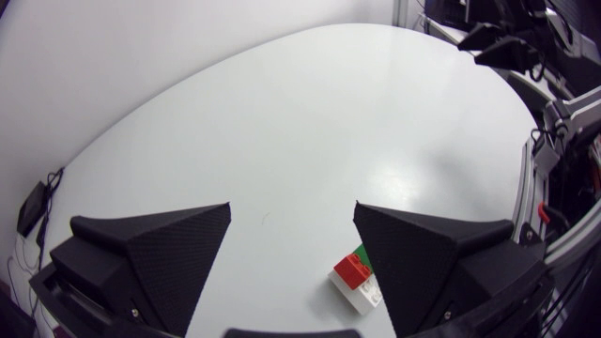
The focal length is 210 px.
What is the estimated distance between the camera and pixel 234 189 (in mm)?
317

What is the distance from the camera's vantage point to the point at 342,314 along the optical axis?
0.185m

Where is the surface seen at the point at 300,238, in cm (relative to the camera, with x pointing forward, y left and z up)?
(25.6, -1.2, -11.0)

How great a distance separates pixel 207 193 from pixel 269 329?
0.720ft

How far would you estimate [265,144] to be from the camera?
1.222 ft

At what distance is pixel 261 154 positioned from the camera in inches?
14.05

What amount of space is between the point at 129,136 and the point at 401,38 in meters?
1.013

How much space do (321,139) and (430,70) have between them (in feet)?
1.469

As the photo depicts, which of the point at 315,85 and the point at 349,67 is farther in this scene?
the point at 349,67

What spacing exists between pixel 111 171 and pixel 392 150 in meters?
0.605

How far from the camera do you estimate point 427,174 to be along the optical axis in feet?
0.954

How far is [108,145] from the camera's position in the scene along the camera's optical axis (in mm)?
449

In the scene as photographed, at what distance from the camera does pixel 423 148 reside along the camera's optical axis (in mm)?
324

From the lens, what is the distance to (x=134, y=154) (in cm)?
40.3

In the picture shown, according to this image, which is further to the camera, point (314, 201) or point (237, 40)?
point (237, 40)

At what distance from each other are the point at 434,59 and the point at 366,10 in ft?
2.059

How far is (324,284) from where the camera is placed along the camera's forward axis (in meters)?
0.214

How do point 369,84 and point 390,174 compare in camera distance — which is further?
point 369,84

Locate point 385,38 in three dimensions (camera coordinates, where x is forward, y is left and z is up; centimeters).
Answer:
(68.7, -37.1, 44.7)

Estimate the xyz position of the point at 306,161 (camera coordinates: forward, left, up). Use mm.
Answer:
(336, -26, -15)

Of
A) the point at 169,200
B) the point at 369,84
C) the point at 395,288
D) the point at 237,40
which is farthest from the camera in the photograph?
the point at 237,40

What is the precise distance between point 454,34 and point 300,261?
1343 mm

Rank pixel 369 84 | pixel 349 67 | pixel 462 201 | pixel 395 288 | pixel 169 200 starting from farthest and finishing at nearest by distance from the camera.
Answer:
1. pixel 349 67
2. pixel 369 84
3. pixel 169 200
4. pixel 462 201
5. pixel 395 288
